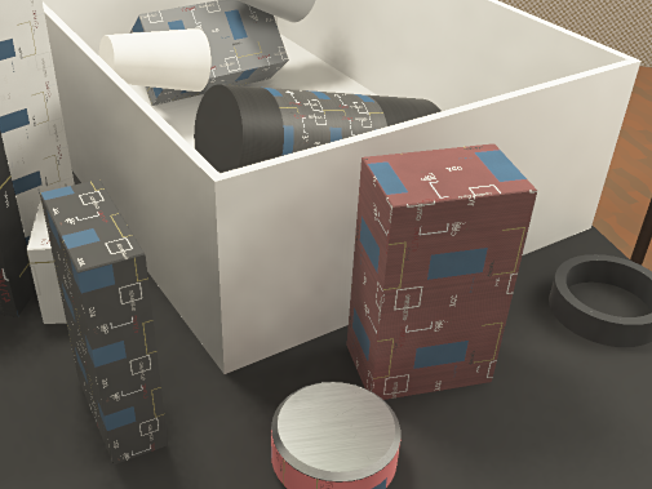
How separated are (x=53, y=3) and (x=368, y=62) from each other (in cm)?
39.8

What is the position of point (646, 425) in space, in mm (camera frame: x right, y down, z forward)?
(229, 130, 571)

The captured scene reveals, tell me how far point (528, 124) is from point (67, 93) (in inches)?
16.78

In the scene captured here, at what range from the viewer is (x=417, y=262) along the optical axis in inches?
20.03

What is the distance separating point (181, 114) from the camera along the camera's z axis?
3.086ft

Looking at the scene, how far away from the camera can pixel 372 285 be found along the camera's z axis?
53.7 centimetres

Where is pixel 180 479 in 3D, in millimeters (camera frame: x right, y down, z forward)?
(-97, 156, 511)

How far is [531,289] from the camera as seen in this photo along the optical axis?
0.695m

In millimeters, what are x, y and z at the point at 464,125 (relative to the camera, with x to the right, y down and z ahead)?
(103, -89, 598)

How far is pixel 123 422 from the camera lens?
500 mm

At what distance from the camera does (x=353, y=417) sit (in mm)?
517

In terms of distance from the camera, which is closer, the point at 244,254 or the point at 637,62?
the point at 244,254

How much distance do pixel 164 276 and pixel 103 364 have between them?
191mm

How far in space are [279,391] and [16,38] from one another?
1.077 feet

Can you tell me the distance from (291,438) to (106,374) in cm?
12.4

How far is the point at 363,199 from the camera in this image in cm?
53.4

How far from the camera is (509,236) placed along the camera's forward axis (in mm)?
517

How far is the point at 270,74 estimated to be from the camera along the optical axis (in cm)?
100.9

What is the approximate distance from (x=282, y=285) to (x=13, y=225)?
222 millimetres
